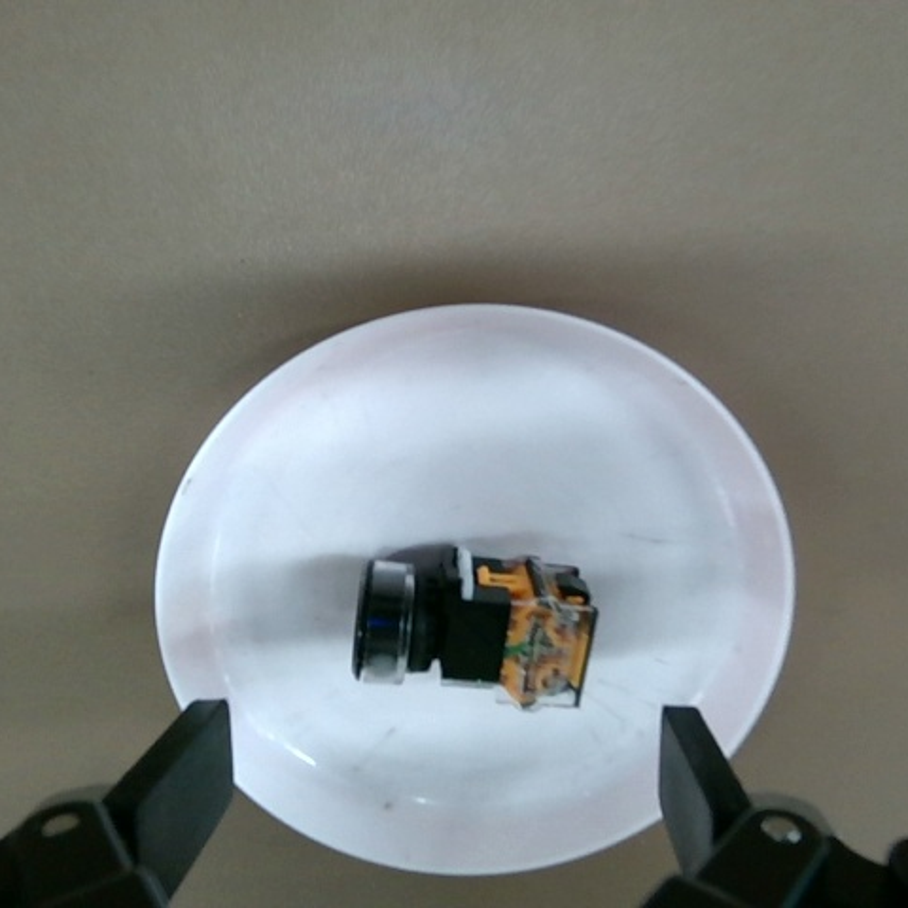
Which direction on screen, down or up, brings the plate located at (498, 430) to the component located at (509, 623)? down
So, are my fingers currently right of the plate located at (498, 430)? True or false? false
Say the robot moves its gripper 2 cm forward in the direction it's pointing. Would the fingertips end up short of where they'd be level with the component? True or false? true
